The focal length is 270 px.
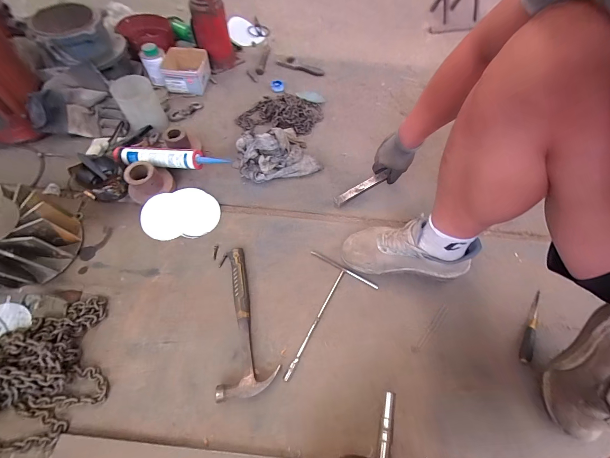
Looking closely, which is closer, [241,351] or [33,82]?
[241,351]

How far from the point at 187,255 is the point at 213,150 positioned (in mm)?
371

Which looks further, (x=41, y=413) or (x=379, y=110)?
(x=379, y=110)

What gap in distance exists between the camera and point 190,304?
2.132 ft

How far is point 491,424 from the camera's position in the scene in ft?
1.833

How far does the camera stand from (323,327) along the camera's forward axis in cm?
61.7

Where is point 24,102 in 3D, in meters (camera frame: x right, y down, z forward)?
(-0.827, -0.374, 0.805)

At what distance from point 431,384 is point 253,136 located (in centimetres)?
80.4

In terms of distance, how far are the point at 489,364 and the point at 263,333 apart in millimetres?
513

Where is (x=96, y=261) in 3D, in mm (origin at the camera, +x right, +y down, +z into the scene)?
(-522, 82, 682)

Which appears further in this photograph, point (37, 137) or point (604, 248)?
point (37, 137)

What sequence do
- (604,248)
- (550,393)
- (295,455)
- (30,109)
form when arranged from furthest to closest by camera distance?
(30,109)
(550,393)
(295,455)
(604,248)

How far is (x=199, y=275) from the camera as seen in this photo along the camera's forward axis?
67.9 cm

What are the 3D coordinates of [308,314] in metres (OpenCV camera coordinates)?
(0.009, 0.199, 0.632)

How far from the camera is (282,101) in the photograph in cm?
95.4

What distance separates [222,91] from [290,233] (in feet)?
2.320

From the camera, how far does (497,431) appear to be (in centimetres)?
55.4

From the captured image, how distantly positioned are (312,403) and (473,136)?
1.802 ft

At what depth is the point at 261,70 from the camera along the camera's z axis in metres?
1.125

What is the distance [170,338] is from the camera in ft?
1.996

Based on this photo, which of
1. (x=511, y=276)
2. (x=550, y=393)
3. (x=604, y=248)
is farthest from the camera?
(x=511, y=276)

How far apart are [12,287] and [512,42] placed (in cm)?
97.7

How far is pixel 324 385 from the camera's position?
56.7cm
